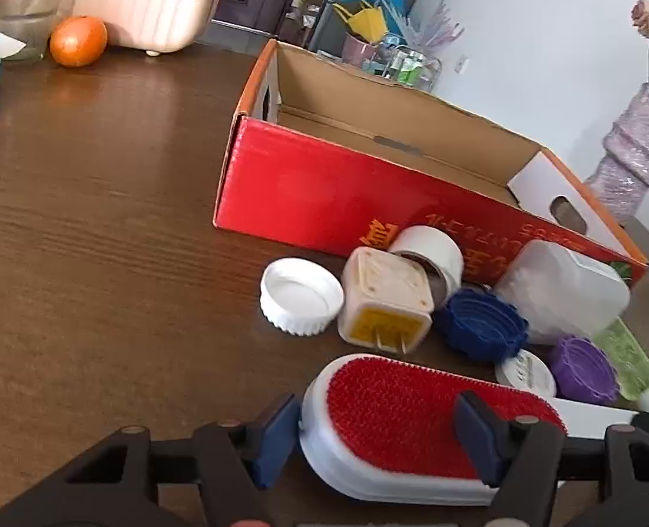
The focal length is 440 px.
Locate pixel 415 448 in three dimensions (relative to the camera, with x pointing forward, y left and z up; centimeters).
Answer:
(13.8, -3.0, -6.3)

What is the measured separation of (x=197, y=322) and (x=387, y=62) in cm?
205.7

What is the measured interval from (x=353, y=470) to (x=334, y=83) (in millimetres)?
373

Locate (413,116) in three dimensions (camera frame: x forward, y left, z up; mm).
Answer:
(436, -90, 154)

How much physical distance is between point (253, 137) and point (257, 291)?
0.078 metres

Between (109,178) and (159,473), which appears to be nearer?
(159,473)

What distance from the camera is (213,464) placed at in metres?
0.083

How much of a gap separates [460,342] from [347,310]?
0.224ft

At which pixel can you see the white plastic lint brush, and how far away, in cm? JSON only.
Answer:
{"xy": [417, 421], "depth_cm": 14.4}

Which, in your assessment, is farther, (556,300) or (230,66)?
(230,66)

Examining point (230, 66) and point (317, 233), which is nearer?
point (317, 233)

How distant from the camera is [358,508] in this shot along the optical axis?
0.490 ft

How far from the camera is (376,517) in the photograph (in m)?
0.148

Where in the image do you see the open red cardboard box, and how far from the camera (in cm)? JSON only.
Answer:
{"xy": [359, 186], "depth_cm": 23.5}

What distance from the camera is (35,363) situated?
5.88 inches

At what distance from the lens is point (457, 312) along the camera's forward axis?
237mm

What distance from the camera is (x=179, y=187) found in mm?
273

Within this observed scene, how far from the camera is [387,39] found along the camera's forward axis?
2158mm

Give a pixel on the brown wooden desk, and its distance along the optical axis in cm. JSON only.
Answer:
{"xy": [58, 257], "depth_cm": 19.5}

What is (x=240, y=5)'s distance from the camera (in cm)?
399.8
